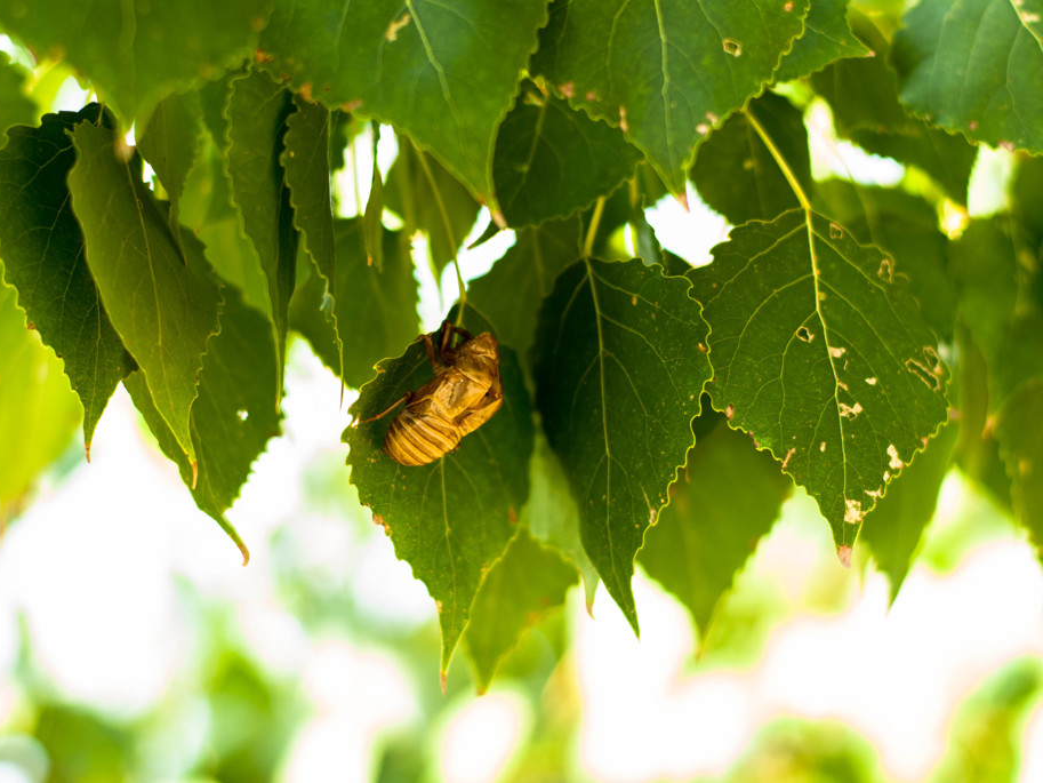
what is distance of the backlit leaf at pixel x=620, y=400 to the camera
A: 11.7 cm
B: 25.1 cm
B
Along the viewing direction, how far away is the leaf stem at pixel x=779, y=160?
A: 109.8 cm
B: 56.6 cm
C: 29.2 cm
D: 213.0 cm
C
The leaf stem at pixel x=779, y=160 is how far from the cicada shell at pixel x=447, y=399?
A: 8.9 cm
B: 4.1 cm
A
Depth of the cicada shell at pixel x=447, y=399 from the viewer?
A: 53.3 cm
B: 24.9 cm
B
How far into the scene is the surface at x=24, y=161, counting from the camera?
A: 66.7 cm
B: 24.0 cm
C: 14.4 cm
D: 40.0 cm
B
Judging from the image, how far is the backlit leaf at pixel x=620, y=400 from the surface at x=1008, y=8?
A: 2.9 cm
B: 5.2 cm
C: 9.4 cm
C
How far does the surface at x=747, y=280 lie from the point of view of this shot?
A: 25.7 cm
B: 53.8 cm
A
